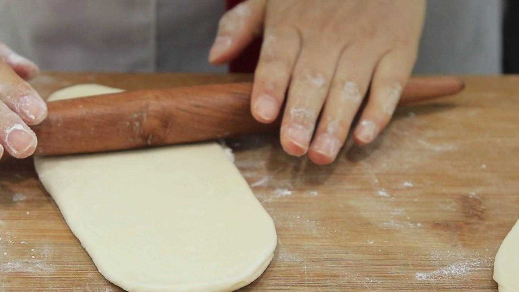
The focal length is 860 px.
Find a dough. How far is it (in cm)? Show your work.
Location: (162, 216)
Edges: (34, 159), (269, 262)
Size in the image = √((269 − 34)² + (262 − 159)²) = 257 px
Real size ≈ 12.0 cm
Distance from the camera = focal length × real size / size in the image = 860 × 12.0 / 257 = 40.2 cm
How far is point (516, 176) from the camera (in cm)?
45.7
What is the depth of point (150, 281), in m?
0.367
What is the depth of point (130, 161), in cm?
45.0
